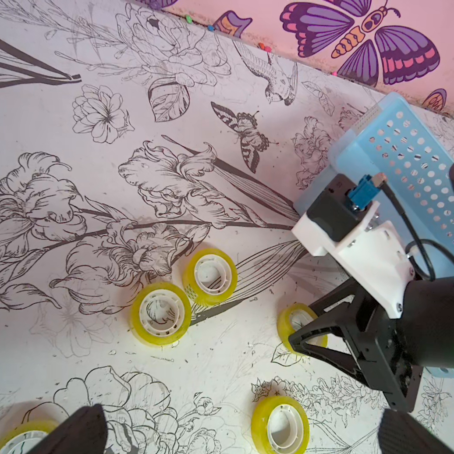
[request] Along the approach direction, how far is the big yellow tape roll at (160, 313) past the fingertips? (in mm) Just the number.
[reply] 143
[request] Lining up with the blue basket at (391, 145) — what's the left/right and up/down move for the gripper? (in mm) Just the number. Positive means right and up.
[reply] [197, 36]
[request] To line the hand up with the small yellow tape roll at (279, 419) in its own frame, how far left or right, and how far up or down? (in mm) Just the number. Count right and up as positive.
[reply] [31, -149]
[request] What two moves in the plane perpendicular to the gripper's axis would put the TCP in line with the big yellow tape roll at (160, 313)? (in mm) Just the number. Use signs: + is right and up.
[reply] [-72, -65]
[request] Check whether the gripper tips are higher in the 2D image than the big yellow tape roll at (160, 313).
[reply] no
